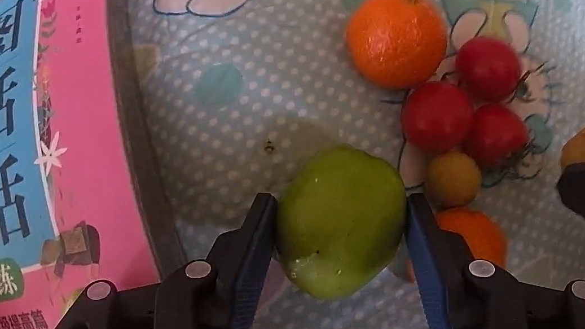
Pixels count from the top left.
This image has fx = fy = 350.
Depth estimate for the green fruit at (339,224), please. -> 10.0 centimeters.
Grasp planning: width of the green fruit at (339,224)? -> Somewhere near 4.1 centimeters.
